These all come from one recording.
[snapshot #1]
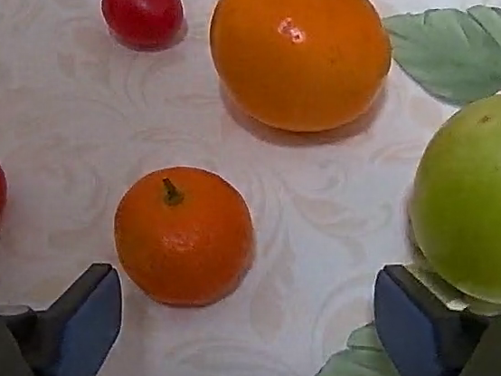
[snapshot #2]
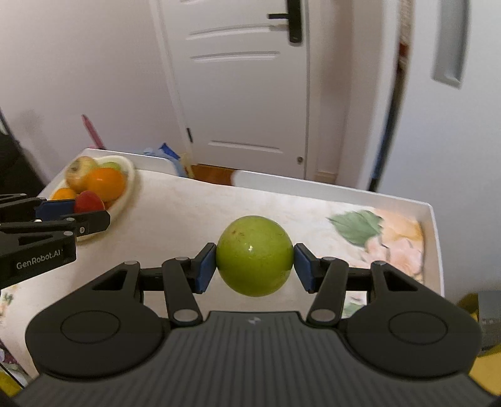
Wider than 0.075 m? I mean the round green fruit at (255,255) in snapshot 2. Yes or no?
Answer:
no
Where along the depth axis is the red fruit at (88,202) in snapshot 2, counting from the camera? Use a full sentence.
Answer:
The image puts the red fruit at (88,202) in snapshot 2 at a depth of 0.167 m.
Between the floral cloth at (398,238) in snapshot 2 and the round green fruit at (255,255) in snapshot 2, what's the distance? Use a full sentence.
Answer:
The actual distance between the floral cloth at (398,238) in snapshot 2 and the round green fruit at (255,255) in snapshot 2 is close to 0.215 m.
